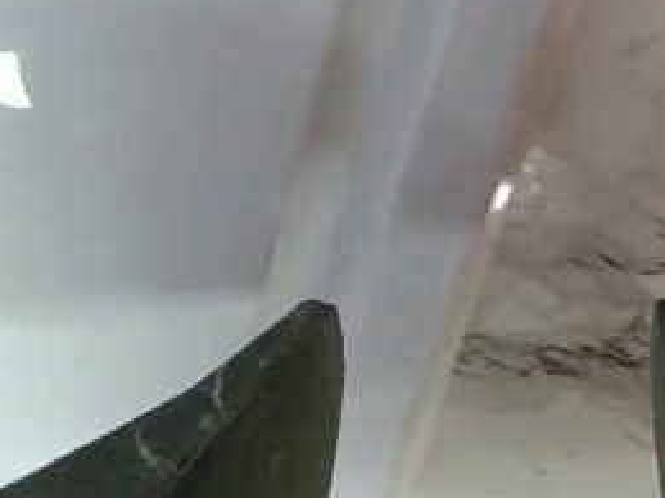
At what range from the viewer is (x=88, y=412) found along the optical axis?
0.19m

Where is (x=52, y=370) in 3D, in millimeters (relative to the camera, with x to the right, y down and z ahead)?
(-42, 19, 188)

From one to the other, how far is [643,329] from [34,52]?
0.356 ft

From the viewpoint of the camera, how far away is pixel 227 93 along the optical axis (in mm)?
168

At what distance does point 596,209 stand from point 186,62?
0.227 feet

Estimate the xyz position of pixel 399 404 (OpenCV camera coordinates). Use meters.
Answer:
(0.012, 0.027, 0.197)

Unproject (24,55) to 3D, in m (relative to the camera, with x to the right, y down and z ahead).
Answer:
(-0.041, -0.027, 0.164)

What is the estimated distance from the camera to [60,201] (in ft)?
0.57

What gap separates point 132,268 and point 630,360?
0.09 m

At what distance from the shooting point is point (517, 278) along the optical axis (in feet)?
0.61

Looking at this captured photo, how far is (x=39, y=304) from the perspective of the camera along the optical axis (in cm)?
18.2

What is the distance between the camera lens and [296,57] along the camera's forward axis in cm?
16.6

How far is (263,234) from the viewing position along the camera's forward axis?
0.588ft

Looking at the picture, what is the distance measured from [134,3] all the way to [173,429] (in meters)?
0.08

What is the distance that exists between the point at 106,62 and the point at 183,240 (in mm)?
30

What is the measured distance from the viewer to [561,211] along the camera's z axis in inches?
7.11

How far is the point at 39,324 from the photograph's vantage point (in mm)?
184

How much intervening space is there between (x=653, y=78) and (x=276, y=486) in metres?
0.10
